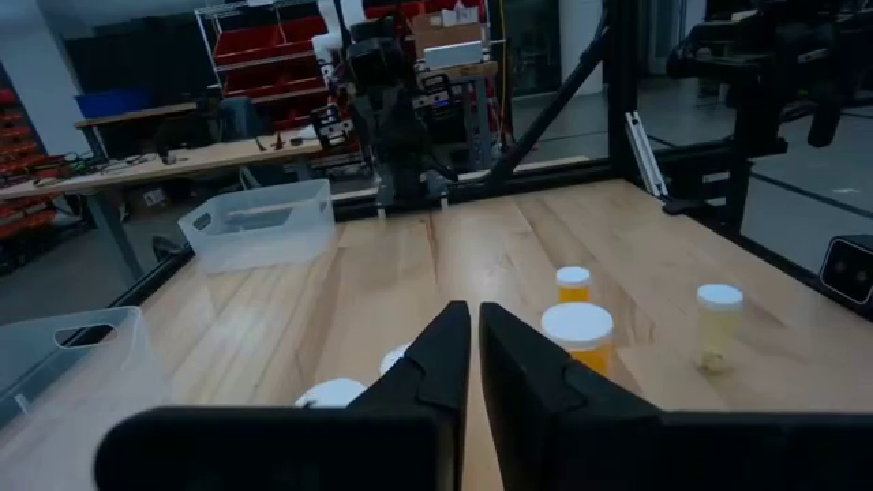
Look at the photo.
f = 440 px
Query: am i left of the white cap seen at (577, 322)
Result: yes
Query: Looking at the image, how far left or right of the fingertips is the pale yellow translucent medicine bottle seen at (719, 298)? Use millimeters.
Result: right 181
Query: depth from camera for the white cap seen at (577, 322)
Use millimeters. Number only.
Result: 290
Query: How far ahead of the fingertips, along the approach axis, is the pale yellow translucent medicine bottle seen at (719, 298)? Use millimeters. Number only.
Result: 175
